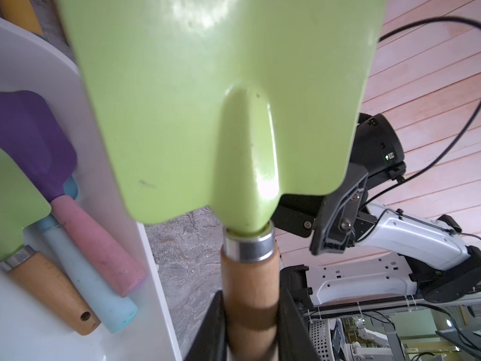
Cutting the print down the middle and keeping only the left piece, would you still have most of the purple shovel? Answer in JSON.
Answer:
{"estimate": "yes"}
Which of the wooden handle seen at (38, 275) or the purple shovel leaves more empty space between itself and the top of the image? Answer in JSON.
Answer:
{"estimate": "the wooden handle"}
